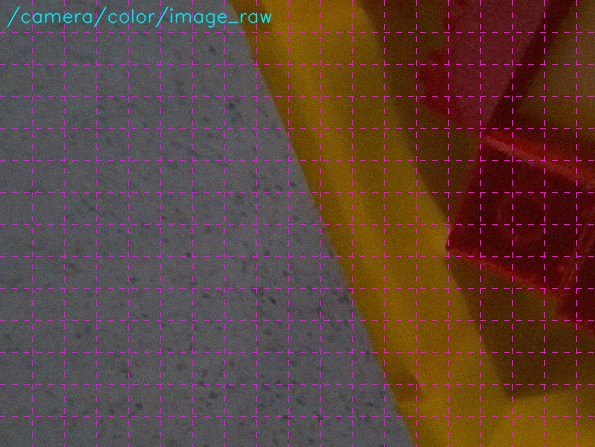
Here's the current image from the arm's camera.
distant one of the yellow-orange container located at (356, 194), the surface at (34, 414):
The surface at (34, 414)
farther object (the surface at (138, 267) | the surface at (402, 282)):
The surface at (138, 267)
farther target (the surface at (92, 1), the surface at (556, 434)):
The surface at (92, 1)
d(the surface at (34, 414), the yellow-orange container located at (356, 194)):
267 mm
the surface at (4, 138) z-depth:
323 mm
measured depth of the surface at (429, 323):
168 mm
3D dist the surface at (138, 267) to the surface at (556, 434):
190 mm
